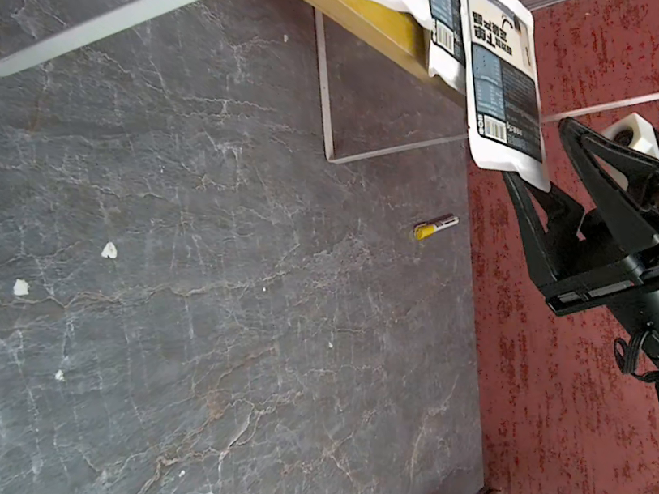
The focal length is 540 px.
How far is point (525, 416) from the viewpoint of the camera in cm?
79.6

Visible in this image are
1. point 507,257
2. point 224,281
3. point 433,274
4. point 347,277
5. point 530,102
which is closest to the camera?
point 530,102

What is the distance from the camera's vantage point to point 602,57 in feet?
2.613

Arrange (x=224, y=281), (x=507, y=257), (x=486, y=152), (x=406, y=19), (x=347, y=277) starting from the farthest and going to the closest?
1. (x=507, y=257)
2. (x=347, y=277)
3. (x=224, y=281)
4. (x=486, y=152)
5. (x=406, y=19)

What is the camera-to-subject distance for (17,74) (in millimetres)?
277

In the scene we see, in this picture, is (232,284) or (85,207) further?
(232,284)

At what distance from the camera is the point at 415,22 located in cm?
27.7

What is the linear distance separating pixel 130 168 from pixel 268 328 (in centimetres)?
14.8

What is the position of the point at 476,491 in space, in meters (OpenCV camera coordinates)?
(0.201, 0.305, 0.730)

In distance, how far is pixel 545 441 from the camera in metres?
0.776

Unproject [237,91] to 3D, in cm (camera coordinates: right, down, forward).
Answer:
(-6.4, -10.8, 40.8)

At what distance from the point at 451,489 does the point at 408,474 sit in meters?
0.119

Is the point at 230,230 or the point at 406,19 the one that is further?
the point at 230,230

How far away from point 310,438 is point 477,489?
1.314 feet

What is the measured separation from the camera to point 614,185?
289mm

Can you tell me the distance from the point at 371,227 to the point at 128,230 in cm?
28.4

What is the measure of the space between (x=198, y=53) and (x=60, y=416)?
0.737 ft

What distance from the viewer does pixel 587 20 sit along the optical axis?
0.817 metres

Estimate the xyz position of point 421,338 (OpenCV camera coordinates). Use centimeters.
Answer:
(11.1, 9.9, 63.6)

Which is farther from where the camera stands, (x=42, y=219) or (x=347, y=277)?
(x=347, y=277)

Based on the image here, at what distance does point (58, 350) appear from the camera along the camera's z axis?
284 mm

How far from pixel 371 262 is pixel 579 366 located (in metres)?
0.410

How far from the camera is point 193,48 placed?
1.231ft
